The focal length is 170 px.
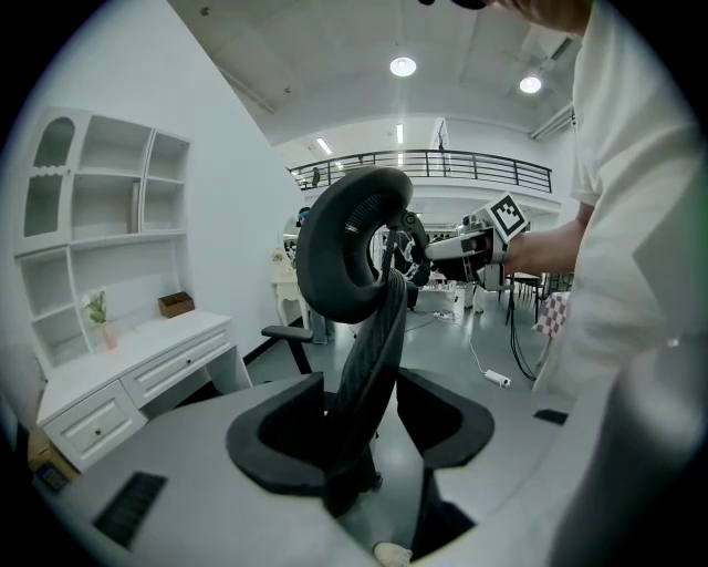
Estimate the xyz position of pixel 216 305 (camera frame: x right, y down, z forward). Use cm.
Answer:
(-117.9, 16.4, 116.6)

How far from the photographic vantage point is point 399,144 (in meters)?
5.431

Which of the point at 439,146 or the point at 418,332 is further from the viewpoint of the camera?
the point at 439,146

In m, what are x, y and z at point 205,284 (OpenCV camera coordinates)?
(-1.188, -0.013, 1.055)

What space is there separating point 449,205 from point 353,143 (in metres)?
4.592

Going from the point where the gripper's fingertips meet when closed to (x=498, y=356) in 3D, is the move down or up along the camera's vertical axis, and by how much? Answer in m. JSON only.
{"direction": "down", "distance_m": 0.707}

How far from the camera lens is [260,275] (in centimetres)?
174.2

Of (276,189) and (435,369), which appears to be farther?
(276,189)

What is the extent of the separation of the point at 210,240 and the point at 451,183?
15.781ft

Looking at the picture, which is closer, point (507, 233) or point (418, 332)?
point (507, 233)

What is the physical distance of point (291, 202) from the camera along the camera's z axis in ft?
7.344

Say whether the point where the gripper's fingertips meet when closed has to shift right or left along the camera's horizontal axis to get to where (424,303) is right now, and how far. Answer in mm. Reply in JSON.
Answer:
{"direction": "right", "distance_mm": 1380}

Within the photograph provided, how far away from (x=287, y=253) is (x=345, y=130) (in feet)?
19.460

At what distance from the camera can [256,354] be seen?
1625 millimetres

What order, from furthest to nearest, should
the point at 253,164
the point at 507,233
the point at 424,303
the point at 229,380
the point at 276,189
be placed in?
the point at 424,303 > the point at 276,189 > the point at 253,164 > the point at 229,380 > the point at 507,233

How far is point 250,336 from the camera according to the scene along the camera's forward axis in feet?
5.150

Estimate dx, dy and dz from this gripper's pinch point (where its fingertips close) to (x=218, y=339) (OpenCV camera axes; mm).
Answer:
(-715, 223, 585)

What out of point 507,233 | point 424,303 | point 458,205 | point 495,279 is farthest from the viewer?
point 458,205

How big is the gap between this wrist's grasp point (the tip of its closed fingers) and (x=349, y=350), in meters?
1.851

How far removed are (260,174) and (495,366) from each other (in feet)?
10.512

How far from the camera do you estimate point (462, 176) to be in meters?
3.564

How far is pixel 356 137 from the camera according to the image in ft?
17.018

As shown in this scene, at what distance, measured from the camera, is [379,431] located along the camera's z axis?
86.0 cm

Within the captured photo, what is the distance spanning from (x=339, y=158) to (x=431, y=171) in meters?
2.636

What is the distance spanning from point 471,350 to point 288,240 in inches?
106.44

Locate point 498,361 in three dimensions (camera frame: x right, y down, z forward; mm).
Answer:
(1465, 782, 1322)

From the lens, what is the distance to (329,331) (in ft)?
6.673
